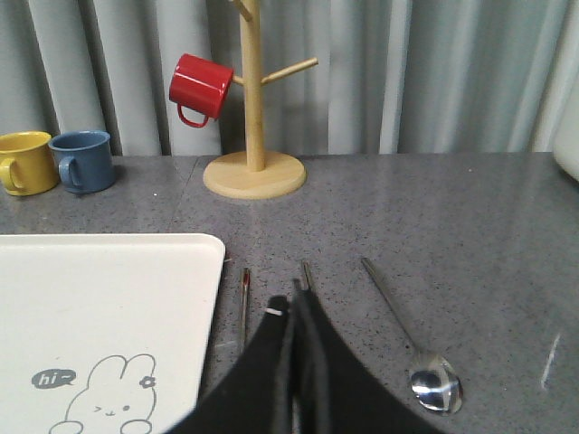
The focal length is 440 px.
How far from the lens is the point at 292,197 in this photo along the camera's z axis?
59.5cm

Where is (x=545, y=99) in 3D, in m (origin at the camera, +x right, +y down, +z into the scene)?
(0.404, -0.166, 0.700)

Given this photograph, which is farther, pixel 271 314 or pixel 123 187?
pixel 123 187

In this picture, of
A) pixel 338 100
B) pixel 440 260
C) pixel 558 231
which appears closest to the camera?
pixel 440 260

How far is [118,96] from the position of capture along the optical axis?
68.9 cm

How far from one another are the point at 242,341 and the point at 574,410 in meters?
0.247

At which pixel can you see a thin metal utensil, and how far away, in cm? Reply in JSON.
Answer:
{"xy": [244, 299], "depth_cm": 41.2}

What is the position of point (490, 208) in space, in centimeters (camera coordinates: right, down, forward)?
(25.9, 0.2, 57.0)

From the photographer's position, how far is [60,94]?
0.679 meters

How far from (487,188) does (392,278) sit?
0.864 ft

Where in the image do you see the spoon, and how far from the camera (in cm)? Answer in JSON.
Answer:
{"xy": [435, 385], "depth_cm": 33.1}

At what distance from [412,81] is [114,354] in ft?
1.851

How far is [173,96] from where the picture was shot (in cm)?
58.4

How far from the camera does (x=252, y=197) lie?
0.590m

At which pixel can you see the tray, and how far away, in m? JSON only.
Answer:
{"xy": [99, 308], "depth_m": 0.404}

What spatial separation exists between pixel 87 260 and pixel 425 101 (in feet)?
1.769

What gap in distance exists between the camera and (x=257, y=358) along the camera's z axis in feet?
0.271

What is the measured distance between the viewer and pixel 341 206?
0.573 m

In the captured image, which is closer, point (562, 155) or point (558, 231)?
point (558, 231)

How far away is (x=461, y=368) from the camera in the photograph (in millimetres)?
348
